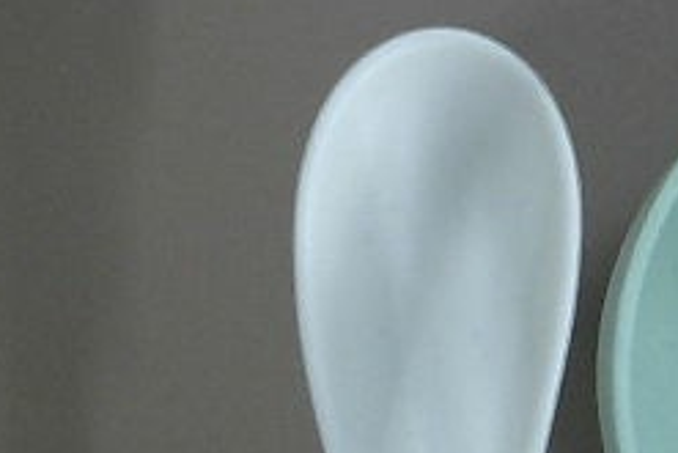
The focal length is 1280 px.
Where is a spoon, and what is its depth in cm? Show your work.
Pixel: (440, 306)
Endpoints: (306, 372), (564, 372)
Apparent size = 564 - 306 = 258 px
True size ≈ 3.5 cm
Depth = focal length × true size / apparent size = 1280 × 3.5 / 258 = 17.4 cm
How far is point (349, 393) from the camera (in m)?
0.165
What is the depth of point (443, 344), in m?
0.167
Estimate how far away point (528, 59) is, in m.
0.292
